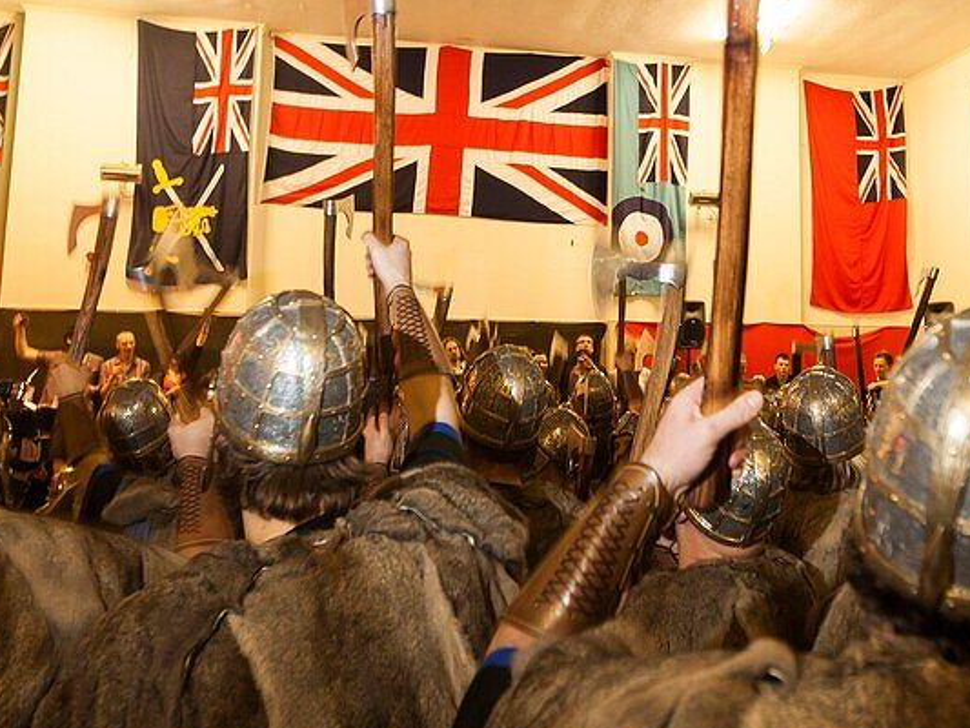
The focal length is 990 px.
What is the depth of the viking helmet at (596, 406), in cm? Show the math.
Opposite edges: (594, 367), (594, 437)
Real size ≈ 37.8 cm
Size in the image = 437 − 367 = 70 px
Distance from the camera = focal length × real size ÷ size in the image = 990 × 37.8 ÷ 70 = 534.6 cm
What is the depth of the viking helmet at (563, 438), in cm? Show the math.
Opposite edges: (545, 419), (590, 464)
Real size ≈ 27.5 cm
Size in the image = √((590 − 545)² + (464 − 419)²) = 64 px
Distance from the camera = focal length × real size ÷ size in the image = 990 × 27.5 ÷ 64 = 425.4 cm
